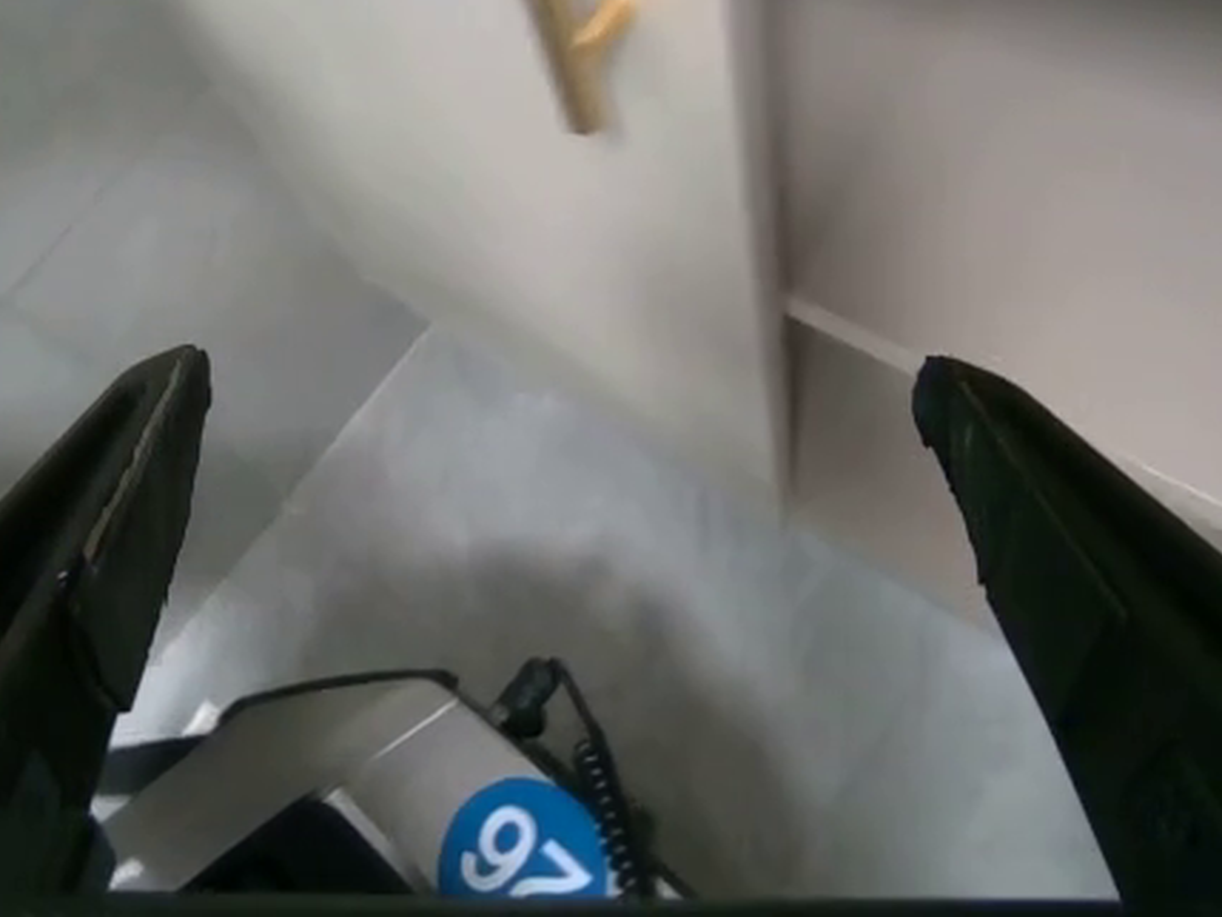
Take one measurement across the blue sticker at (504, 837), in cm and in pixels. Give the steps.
Real span: about 9.0 cm
Edges: (445, 837), (599, 837)
Span in the image = 599 - 445 = 154 px
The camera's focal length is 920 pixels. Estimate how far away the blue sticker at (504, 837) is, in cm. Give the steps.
Depth = focal length * real span / span in the image = 920 * 9.0 / 154 = 53.8 cm
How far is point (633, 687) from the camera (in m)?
0.772
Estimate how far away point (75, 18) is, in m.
0.609
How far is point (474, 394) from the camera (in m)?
0.919
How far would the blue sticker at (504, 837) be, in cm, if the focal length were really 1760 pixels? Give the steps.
Depth = focal length * real span / span in the image = 1760 * 9.0 / 154 = 102.9 cm
